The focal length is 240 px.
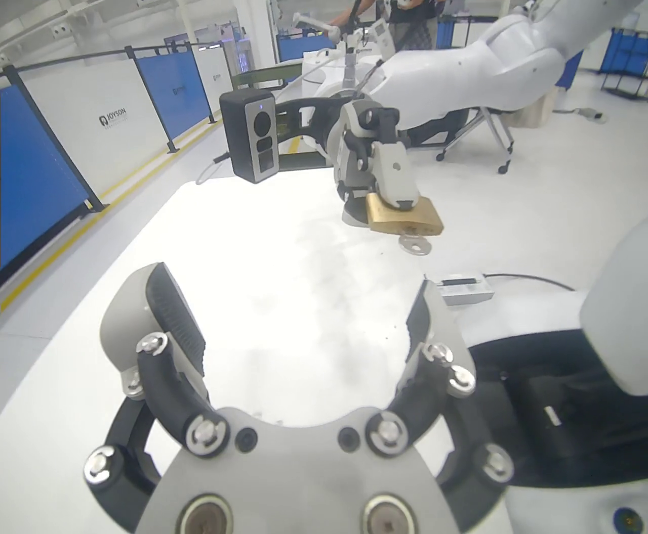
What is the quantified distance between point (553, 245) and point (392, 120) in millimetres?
1691

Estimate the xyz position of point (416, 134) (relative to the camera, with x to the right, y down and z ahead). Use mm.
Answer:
(997, -1224, 2130)

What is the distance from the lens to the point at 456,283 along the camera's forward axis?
1.02 meters

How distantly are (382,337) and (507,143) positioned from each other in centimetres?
258.7

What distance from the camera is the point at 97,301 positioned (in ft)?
1.33

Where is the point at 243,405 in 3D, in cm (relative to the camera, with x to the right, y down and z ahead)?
(-7.0, 15.0, 26.3)

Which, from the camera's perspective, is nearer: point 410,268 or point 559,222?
point 410,268

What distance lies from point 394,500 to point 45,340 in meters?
1.76

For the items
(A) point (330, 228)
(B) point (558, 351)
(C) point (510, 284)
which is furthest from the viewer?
(C) point (510, 284)

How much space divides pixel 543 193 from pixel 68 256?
342.2cm

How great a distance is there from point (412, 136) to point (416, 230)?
8.210ft

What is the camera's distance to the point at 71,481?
0.22 meters

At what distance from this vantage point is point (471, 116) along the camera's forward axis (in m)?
2.13

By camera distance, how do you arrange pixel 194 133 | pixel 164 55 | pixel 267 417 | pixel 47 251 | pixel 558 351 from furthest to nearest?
pixel 194 133 → pixel 164 55 → pixel 47 251 → pixel 558 351 → pixel 267 417

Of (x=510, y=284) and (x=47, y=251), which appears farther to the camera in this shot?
(x=47, y=251)

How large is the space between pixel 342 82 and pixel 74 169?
259.5 cm

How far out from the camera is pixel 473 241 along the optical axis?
1322mm

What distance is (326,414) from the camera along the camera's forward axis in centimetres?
24.9

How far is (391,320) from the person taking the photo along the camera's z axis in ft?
1.06

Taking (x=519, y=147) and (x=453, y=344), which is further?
(x=519, y=147)

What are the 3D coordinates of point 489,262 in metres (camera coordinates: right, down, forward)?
(0.936, -0.038, 1.200)

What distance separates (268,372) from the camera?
11.28 inches

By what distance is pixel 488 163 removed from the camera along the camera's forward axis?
1.99 metres
